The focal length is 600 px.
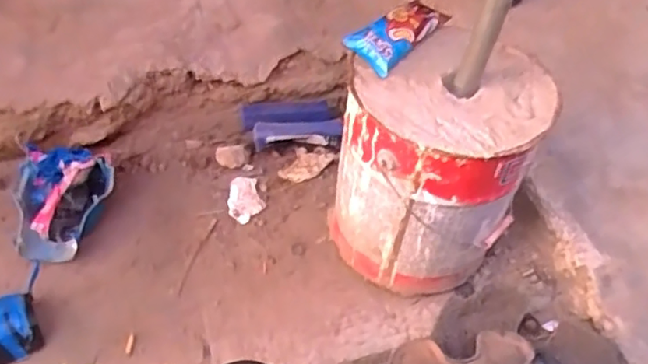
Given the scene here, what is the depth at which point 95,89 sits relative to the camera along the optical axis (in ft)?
3.698

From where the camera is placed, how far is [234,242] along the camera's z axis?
108.9 centimetres

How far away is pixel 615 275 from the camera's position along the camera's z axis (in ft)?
3.304

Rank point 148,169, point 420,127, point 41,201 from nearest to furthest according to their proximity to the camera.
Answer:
point 420,127, point 41,201, point 148,169

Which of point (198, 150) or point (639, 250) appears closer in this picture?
point (639, 250)

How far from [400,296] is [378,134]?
13.53 inches

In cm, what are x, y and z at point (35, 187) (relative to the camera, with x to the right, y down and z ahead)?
(-54.0, 1.0, 111.9)

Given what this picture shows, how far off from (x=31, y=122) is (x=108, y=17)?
25.6cm

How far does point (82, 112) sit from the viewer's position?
3.760 ft

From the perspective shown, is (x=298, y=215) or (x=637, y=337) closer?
(x=637, y=337)

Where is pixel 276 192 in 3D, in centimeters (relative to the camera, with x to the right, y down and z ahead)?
(-9.2, 2.1, 116.8)

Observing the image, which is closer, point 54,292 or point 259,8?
point 54,292

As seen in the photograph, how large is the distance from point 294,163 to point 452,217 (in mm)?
449

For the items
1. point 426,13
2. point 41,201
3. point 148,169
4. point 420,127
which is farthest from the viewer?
point 148,169

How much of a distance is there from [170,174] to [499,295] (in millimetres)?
682

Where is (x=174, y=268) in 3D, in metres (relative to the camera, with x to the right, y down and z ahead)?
(-0.269, 0.155, 1.073)

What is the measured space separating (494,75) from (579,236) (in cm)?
36.2

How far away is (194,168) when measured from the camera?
4.036 feet

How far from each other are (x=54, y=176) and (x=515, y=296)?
83.6cm

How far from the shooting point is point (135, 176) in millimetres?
1202

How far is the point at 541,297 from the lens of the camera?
1.049 metres

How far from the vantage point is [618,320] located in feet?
3.216

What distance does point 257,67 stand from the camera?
1.337m
